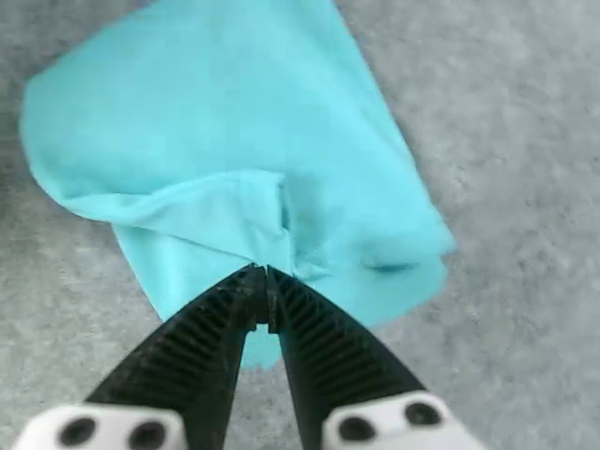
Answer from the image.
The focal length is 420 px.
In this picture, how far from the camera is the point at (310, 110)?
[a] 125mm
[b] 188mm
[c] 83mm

b

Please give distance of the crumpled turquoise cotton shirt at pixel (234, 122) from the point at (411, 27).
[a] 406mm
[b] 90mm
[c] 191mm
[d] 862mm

b

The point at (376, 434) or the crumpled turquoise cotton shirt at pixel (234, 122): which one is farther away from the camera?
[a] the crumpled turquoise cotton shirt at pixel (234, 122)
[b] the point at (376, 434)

a

